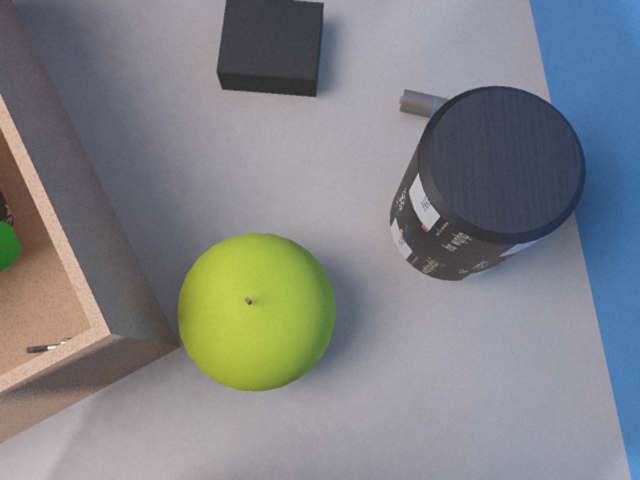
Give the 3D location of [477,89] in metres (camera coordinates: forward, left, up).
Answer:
(0.264, -0.071, 0.068)

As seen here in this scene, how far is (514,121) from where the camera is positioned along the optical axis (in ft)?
0.846

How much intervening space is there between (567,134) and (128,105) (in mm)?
264

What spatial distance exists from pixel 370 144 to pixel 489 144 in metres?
0.126

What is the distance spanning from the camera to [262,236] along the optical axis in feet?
0.982

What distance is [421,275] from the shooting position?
0.354 m

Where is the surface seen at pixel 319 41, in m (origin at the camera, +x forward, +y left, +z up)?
(0.362, 0.000, 0.123)

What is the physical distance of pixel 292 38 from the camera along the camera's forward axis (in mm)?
362

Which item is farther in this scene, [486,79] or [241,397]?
[486,79]

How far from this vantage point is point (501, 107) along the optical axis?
0.259 meters

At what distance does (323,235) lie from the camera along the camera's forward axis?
14.14 inches

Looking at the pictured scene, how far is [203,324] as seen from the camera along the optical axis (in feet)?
0.908

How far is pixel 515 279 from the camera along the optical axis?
35.4 centimetres

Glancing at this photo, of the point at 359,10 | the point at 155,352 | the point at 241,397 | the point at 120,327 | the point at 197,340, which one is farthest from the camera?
the point at 359,10

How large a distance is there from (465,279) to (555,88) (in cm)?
13.7

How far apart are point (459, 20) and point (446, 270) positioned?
0.591 ft

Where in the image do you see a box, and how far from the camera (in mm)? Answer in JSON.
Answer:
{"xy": [271, 46], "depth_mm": 360}

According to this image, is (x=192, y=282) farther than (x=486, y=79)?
No
